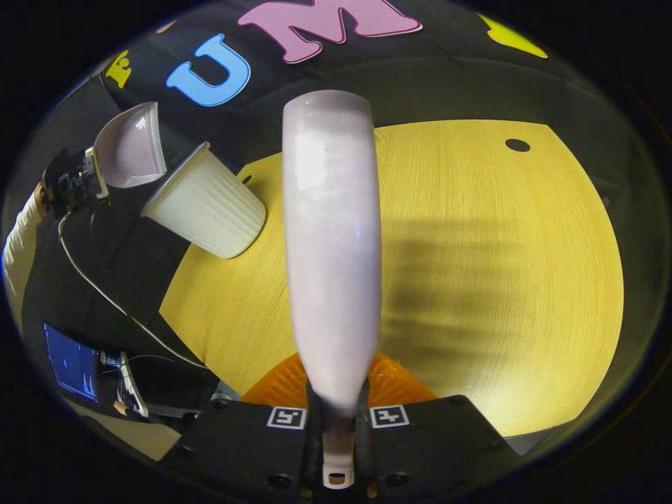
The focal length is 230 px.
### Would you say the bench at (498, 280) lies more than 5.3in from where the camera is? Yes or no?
yes

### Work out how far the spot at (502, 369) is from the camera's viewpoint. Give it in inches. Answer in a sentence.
The depth is 6.0in.

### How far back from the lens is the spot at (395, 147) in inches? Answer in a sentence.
I'd estimate 16.5in.

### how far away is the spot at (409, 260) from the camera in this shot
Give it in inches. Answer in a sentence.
The spot at (409, 260) sits about 11.0in away.

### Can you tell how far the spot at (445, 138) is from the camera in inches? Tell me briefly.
14.2in from the camera.

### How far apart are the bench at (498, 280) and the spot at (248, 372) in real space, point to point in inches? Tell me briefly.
Best guess: 15.4in.

